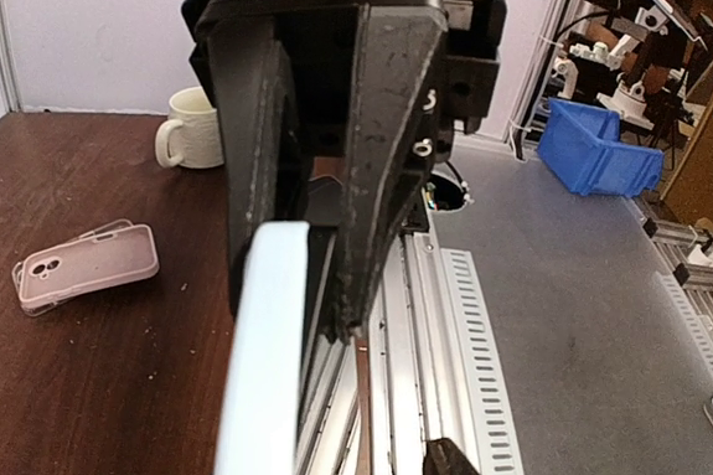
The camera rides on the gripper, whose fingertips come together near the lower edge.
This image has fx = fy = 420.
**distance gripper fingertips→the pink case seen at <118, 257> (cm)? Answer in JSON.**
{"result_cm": 37.6}

